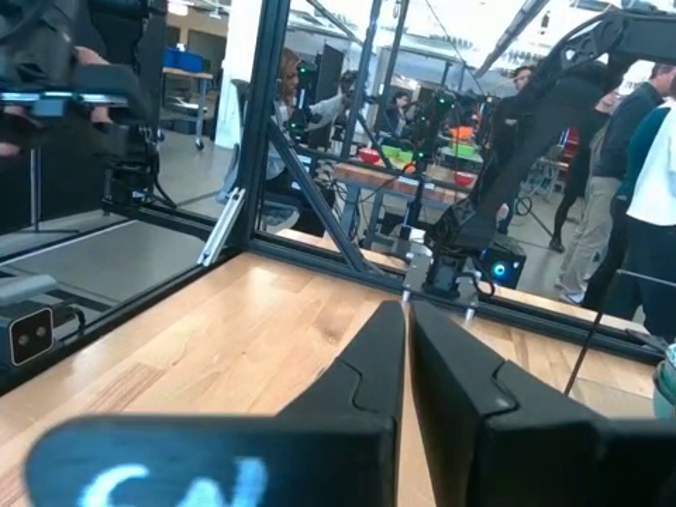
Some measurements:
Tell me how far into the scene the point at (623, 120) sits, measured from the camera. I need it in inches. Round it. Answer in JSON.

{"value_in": 100}

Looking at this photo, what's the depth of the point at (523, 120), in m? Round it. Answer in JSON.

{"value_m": 0.59}

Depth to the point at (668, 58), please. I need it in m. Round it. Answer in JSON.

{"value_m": 0.42}

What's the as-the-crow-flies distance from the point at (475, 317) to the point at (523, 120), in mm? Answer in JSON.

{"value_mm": 321}

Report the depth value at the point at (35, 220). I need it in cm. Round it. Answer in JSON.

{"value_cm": 261}

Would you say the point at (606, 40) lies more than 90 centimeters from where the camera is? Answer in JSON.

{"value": false}

